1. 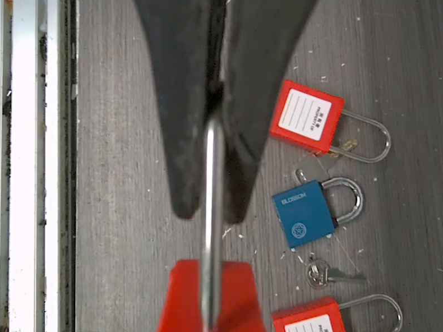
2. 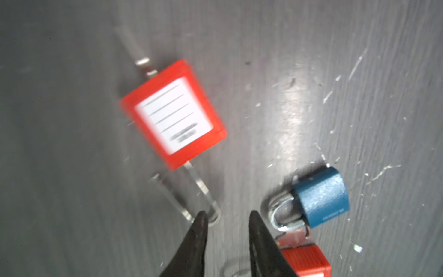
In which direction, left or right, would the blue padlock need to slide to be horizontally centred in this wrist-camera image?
left
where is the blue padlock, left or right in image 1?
right
